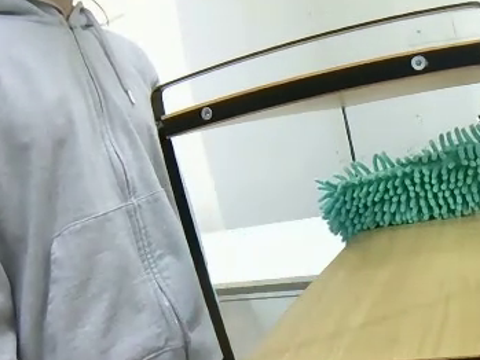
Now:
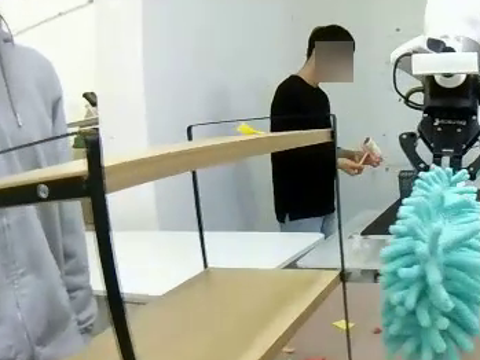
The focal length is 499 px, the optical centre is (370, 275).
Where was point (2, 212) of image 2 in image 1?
[133, 190]
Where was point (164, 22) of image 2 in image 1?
[198, 26]
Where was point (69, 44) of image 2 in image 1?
hidden
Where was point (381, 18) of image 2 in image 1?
[398, 2]
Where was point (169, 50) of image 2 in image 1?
[207, 52]
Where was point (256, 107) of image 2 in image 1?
hidden
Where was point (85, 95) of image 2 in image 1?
hidden
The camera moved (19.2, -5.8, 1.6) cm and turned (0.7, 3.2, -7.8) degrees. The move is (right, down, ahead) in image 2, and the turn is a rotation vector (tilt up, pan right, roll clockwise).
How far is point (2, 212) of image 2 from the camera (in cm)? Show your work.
Match in image 1: (133, 190)
Lens distortion: too large to triangulate
Depth by eye ≈ 55.9 cm
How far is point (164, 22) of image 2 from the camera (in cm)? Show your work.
Match in image 1: (198, 26)
Lens distortion: too large to triangulate
Depth by eye ≈ 179.9 cm
